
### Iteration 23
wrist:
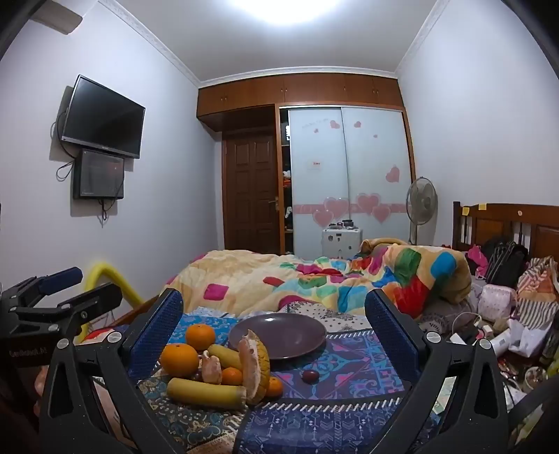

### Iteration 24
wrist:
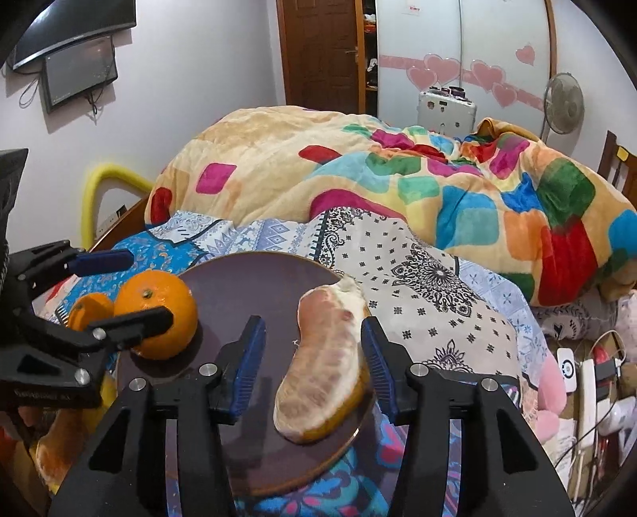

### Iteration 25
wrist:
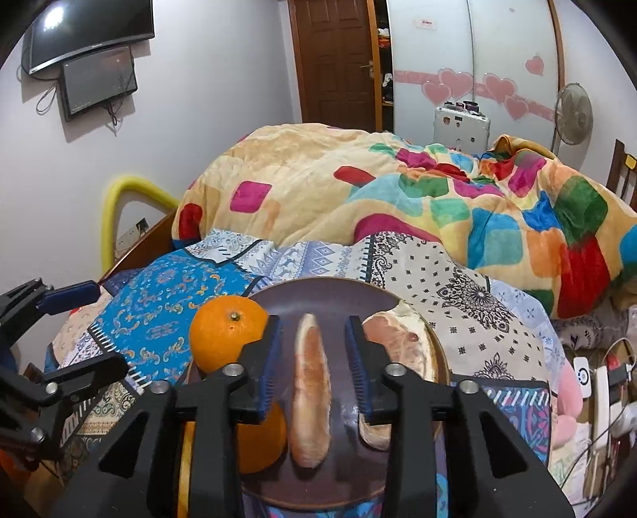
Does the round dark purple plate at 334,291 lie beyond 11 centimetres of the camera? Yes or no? yes
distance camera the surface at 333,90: From where the picture was taken, the surface at 333,90 is about 204.9 centimetres away.
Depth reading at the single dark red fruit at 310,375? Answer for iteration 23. The camera is separated from the single dark red fruit at 310,375 by 27.1 centimetres.
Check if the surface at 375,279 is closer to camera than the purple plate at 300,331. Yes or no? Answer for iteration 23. no
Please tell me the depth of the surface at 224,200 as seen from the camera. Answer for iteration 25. As far as I can tell, the surface at 224,200 is 55.2 centimetres from the camera.
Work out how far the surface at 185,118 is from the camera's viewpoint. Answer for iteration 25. From where the picture was taken, the surface at 185,118 is about 118.1 centimetres away.
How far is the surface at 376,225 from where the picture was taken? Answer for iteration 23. The surface at 376,225 is at a depth of 214.1 centimetres.
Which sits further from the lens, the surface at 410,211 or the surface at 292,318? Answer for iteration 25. Out of the surface at 292,318 and the surface at 410,211, the one further from the camera is the surface at 410,211.
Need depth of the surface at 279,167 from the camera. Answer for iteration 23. Along the camera's viewing axis, the surface at 279,167 is 226.5 centimetres out.
